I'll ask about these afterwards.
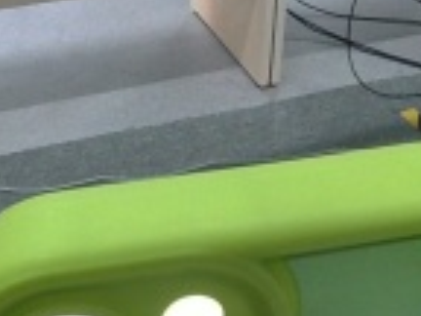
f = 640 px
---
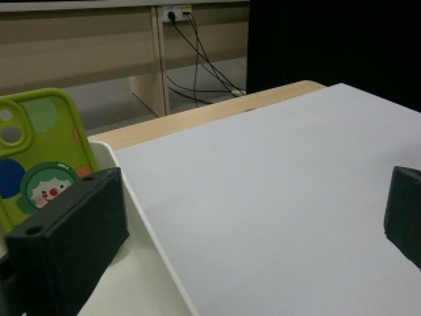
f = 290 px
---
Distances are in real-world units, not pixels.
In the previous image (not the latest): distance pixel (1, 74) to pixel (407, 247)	193 cm
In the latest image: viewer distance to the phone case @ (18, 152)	22 cm
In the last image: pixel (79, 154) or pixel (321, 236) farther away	pixel (321, 236)
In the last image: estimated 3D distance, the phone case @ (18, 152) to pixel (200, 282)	17 cm
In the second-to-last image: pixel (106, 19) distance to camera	218 cm
